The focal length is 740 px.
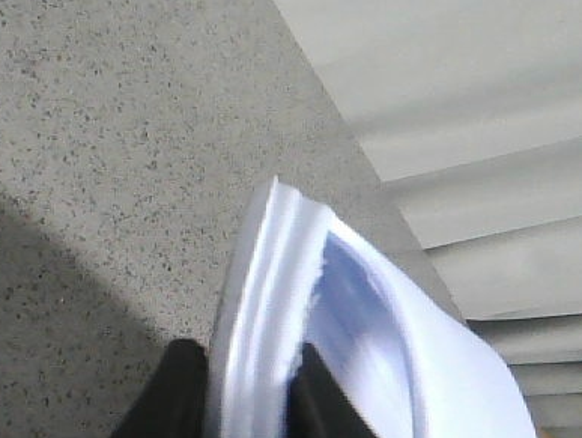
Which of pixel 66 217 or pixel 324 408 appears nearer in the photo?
pixel 324 408

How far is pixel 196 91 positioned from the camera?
428 mm

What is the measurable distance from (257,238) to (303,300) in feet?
0.036

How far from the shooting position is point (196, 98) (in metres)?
0.427

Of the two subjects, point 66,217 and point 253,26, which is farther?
point 253,26

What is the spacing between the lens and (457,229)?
78.5 cm

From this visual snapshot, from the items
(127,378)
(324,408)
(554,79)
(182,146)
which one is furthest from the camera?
(554,79)

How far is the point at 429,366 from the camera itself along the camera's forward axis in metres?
0.138

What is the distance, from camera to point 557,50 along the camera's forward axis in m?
0.599

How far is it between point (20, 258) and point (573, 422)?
107.4 centimetres

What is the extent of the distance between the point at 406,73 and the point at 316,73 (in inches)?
2.92

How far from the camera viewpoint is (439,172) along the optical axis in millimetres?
720

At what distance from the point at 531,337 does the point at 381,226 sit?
1.292 feet

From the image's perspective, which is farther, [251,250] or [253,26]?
[253,26]

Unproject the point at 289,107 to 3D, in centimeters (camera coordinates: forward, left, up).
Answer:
(55.1, 0.1, 8.3)

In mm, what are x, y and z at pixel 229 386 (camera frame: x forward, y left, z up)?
(96, 8, -21)

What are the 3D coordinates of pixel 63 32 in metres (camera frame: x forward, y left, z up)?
(0.328, 0.103, 0.084)

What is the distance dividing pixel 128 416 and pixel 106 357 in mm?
245

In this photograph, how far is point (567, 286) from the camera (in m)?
0.853

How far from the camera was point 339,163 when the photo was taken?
24.67 inches

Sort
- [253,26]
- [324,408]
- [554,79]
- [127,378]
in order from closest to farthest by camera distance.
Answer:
[324,408] → [127,378] → [253,26] → [554,79]

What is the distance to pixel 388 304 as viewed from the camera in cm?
14.4
